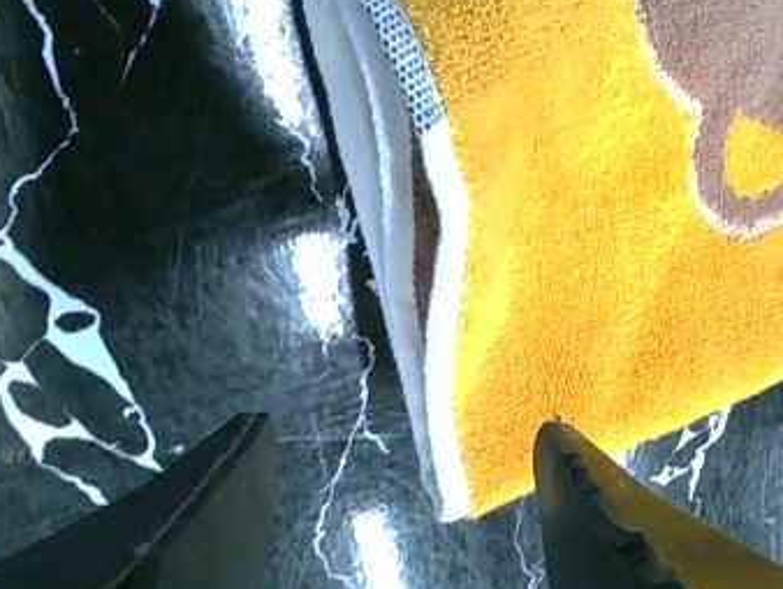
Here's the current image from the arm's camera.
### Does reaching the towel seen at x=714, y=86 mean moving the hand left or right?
Right.

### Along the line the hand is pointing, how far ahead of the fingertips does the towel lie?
Roughly 7.2 cm.

